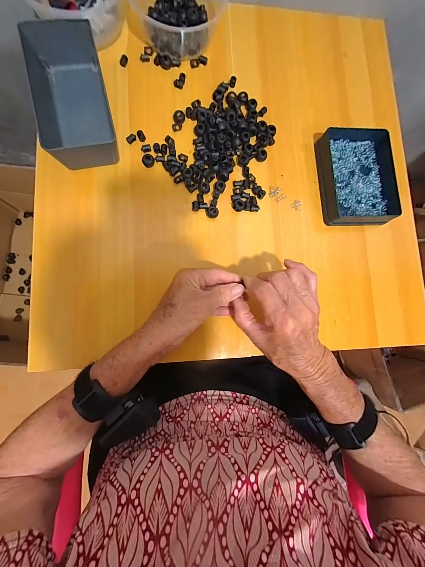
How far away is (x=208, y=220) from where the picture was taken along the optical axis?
0.350 meters

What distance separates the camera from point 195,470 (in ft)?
0.747

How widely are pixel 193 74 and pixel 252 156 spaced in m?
0.171

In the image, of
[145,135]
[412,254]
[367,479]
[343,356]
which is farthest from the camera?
[343,356]

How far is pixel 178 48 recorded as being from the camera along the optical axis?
0.376 m

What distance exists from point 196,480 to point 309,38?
0.693 m

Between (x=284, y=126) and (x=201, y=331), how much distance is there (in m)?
0.365

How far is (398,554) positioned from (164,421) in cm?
24.7

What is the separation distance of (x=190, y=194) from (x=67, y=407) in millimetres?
313

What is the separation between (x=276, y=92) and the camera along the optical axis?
0.398 m

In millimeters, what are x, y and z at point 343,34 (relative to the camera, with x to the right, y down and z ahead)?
(238, -453, 434)

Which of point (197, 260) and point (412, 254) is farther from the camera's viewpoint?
point (412, 254)

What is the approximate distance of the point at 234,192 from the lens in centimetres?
35.6

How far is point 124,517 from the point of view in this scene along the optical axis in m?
0.196

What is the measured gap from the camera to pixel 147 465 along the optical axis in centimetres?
23.5

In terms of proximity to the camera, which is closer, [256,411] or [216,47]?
[256,411]

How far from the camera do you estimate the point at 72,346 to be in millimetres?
296

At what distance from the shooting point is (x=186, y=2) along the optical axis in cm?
37.5

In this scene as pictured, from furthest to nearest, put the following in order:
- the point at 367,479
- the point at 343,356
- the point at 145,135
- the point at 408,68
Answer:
1. the point at 343,356
2. the point at 408,68
3. the point at 145,135
4. the point at 367,479

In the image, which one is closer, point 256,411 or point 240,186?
point 256,411

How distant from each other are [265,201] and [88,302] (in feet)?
0.995

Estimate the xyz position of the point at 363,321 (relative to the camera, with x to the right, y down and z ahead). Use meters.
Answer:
(0.233, 0.060, 0.357)

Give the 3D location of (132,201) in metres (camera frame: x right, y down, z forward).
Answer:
(-0.119, -0.120, 0.338)
